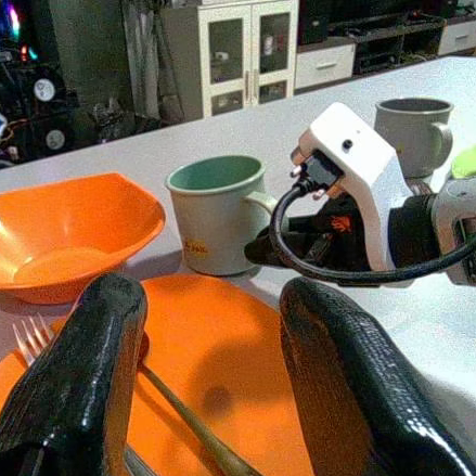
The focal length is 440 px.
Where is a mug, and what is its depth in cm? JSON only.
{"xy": [221, 205], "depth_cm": 32.6}
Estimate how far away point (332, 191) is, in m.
0.242
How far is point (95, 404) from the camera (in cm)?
6.0
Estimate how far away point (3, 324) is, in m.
0.338
